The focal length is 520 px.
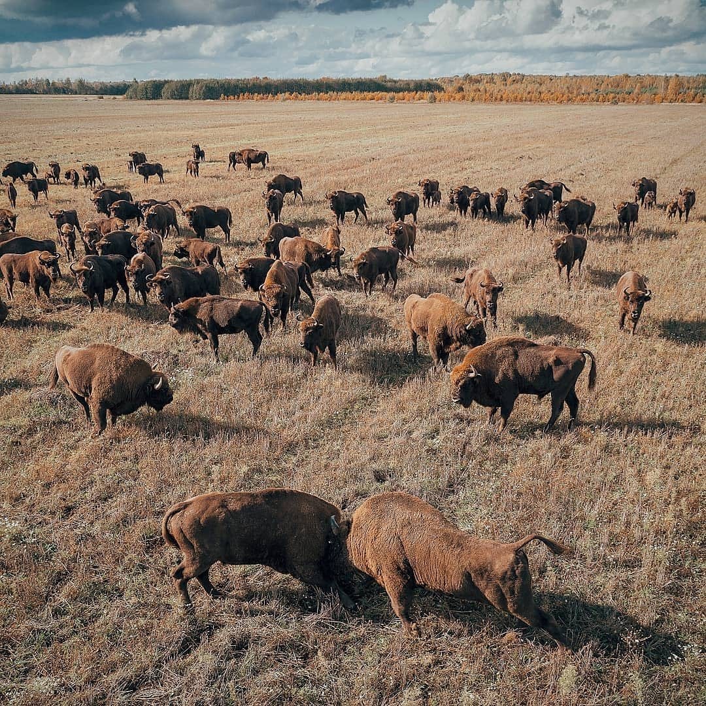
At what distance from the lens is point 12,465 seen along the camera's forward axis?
7730 millimetres

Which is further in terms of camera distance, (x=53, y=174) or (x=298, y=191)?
(x=53, y=174)

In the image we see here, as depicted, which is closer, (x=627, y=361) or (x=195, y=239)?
(x=627, y=361)

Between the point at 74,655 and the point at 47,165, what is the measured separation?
4066 cm

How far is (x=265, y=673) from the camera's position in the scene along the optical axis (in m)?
4.75

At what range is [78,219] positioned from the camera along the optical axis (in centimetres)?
2314

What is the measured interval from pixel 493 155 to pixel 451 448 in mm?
36309

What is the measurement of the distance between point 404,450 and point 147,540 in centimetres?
377

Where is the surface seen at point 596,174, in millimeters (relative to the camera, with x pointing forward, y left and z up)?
(31250, -14709, 10760)

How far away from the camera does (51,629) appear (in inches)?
203

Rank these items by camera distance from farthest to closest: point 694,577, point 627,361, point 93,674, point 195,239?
1. point 195,239
2. point 627,361
3. point 694,577
4. point 93,674

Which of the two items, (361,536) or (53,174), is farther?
(53,174)

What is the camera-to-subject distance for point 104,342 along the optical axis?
40.3ft

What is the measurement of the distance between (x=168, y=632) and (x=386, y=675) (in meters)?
2.18

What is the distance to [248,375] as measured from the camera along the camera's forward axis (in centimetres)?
1033

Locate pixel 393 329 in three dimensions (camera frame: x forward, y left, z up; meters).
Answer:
(12.59, -0.98, 0.58)

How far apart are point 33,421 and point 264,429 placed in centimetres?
396

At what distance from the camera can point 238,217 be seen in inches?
911

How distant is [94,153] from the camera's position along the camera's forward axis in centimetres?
4228

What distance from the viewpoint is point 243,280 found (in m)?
13.4

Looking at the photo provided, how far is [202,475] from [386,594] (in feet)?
10.5

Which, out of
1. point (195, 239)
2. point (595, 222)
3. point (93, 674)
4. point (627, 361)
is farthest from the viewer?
point (595, 222)

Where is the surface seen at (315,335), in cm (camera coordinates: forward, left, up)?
(1044, 76, 35)
